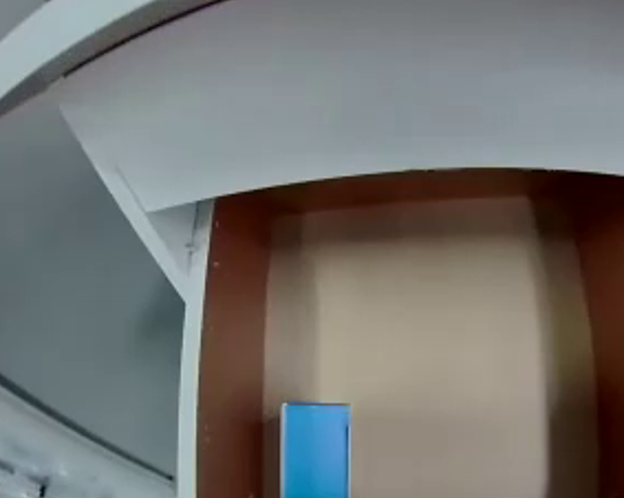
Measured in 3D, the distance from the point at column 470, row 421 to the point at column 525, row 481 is 7 centimetres.
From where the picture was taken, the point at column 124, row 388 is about 58 centimetres away.
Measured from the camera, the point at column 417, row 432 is 24 centimetres away.
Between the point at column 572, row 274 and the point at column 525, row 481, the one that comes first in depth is the point at column 525, row 481.
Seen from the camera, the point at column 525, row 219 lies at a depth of 30 centimetres.
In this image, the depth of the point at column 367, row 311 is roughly 30 centimetres.
